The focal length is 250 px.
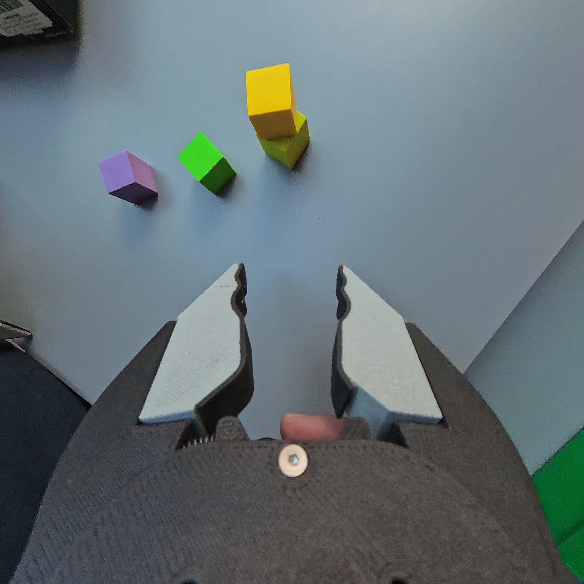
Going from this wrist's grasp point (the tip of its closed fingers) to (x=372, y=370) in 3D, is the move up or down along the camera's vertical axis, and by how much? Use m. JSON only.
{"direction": "down", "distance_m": 0.038}

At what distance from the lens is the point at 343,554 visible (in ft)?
0.13

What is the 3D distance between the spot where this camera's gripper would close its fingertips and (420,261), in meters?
0.10

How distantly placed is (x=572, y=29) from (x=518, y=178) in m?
0.10

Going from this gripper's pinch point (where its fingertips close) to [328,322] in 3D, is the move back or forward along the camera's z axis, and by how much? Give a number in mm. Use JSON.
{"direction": "forward", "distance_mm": 34}

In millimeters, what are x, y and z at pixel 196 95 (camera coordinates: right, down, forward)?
(-77, -158, 197)

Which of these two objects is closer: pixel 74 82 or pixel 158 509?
pixel 158 509

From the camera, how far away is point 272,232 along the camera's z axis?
0.19 meters

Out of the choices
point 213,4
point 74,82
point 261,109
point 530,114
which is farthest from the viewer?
point 74,82

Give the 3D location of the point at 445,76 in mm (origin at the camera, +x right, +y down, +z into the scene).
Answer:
(105, -148, 168)

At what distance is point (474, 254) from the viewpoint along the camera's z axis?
169 millimetres

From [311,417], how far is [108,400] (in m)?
0.08

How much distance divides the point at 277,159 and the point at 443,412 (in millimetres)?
186

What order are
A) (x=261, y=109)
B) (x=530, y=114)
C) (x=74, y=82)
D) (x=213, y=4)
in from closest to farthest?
(x=261, y=109), (x=530, y=114), (x=213, y=4), (x=74, y=82)

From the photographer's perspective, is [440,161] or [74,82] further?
[74,82]

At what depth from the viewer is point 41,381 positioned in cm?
22.0

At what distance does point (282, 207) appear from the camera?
190 mm

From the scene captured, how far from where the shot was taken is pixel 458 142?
0.552 ft

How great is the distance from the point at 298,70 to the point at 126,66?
0.15 meters

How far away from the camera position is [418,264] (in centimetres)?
17.5

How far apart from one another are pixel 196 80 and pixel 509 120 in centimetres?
23.0

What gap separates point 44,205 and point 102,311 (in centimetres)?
11.1

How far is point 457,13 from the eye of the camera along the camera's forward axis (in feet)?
0.54

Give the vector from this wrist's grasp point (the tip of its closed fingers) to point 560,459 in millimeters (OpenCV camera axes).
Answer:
(236, 161, 62)

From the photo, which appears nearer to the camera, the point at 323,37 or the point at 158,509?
the point at 158,509

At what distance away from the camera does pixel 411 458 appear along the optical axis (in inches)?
1.98

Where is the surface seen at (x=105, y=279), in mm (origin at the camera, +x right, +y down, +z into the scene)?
(-165, -11, 217)
